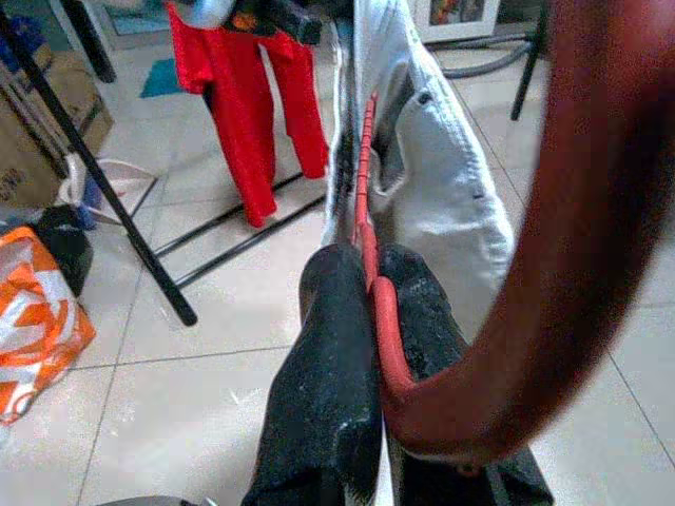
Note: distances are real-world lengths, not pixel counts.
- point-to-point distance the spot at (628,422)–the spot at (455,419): 36.4 inches
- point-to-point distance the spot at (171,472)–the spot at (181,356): 9.8 inches
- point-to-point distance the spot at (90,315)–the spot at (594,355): 49.4 inches
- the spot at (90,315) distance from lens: 43.6 inches
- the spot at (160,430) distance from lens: 34.0 inches
